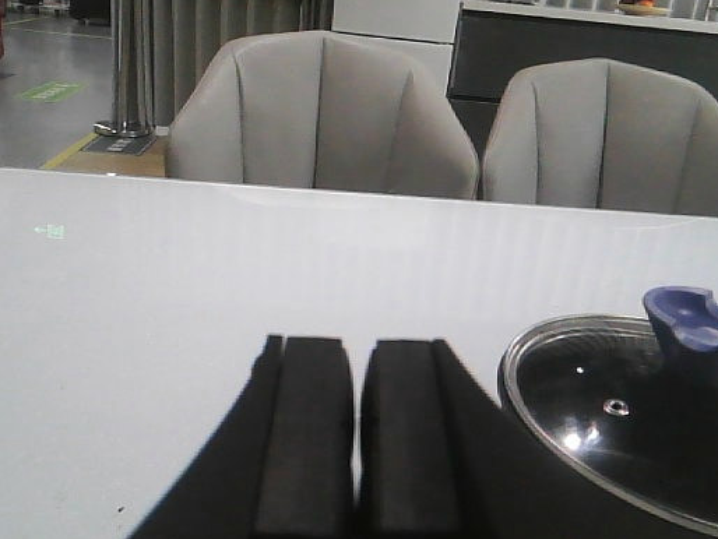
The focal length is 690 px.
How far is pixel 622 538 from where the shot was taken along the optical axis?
0.235 ft

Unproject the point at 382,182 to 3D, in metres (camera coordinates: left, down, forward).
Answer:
(-0.039, -0.146, 1.141)

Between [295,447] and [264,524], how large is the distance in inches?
0.50

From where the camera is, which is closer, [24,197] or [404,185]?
[24,197]

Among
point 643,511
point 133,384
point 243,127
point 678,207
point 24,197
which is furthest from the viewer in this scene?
point 678,207

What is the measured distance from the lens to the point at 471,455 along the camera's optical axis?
83 mm

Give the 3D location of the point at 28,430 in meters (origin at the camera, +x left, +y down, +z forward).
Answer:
(0.191, 0.093, 0.408)

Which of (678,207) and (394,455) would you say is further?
(678,207)

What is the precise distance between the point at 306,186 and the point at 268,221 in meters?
0.411

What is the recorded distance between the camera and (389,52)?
3.769 feet

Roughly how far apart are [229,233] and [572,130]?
712 millimetres

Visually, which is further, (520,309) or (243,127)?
(243,127)

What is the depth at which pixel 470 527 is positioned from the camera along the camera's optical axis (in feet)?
0.257

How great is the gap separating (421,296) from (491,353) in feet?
0.335

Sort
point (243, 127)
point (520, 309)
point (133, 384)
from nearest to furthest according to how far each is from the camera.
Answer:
point (133, 384) → point (520, 309) → point (243, 127)

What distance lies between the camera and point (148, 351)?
1.629 ft

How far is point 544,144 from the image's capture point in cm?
116.2

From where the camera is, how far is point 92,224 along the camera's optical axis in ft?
2.303

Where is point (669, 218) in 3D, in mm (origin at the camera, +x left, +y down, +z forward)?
(-409, -68, 910)

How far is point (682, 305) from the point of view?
12.99 inches

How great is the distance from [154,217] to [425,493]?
698 millimetres

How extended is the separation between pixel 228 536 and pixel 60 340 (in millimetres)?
477

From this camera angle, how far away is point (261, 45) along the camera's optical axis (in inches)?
43.63
